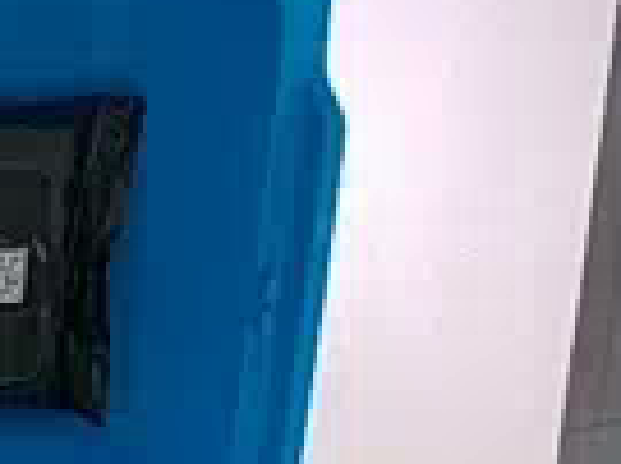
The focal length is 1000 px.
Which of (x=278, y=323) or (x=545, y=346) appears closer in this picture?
(x=278, y=323)

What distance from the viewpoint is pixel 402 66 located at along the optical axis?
33.1cm

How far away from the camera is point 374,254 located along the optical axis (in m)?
0.343

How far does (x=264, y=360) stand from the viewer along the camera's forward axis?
24.2 cm

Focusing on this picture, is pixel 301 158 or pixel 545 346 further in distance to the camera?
pixel 545 346

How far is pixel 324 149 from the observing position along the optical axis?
229 mm

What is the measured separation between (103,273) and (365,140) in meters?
0.107

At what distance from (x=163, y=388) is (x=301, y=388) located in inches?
1.54

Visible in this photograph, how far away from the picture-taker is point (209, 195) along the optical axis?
0.807ft

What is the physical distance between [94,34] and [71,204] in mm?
48

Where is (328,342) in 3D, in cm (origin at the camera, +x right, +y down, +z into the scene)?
(0.4, 3.6, 34.0)

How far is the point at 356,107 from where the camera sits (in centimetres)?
32.4

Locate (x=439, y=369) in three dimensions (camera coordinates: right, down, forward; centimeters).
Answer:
(4.3, 4.8, 37.3)

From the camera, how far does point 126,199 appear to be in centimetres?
26.3

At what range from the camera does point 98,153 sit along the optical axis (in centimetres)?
25.7

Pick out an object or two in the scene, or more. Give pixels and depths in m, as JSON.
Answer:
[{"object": "packet", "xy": [16, 172], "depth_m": 0.240}]
